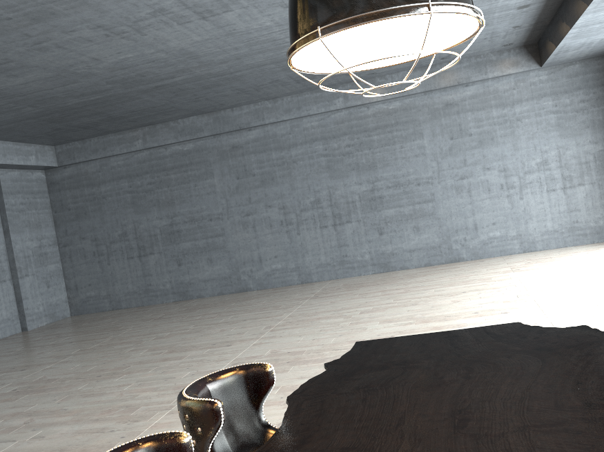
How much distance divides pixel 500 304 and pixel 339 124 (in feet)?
22.5

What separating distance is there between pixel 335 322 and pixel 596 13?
231 inches

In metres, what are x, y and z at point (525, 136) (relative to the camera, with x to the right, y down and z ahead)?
(4.76, -1.90, 12.98)

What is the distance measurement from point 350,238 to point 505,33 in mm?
5401

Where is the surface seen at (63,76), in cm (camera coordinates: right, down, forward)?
(-364, -229, 940)

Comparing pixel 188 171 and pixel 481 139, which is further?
pixel 188 171

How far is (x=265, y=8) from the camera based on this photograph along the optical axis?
785 centimetres

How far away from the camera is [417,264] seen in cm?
1368

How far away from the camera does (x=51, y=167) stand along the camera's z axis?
605 inches

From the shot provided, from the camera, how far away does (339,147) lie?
13929mm

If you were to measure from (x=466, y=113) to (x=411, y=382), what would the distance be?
455 inches

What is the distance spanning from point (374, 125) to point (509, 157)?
301 cm

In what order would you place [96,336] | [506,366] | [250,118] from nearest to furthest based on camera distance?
1. [506,366]
2. [96,336]
3. [250,118]

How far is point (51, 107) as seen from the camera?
37.1 ft

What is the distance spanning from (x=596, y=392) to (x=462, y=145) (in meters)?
11.7

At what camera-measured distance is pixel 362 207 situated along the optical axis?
13.9 metres

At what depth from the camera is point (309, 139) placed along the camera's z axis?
1408cm

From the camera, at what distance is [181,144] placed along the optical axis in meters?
14.8

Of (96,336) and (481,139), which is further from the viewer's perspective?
(481,139)

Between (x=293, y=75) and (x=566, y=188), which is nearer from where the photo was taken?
(x=293, y=75)

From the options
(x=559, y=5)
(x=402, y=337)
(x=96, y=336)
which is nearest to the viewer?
(x=402, y=337)

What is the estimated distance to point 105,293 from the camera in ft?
51.1

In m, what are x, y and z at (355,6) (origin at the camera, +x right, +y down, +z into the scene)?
(0.15, -0.60, 1.66)
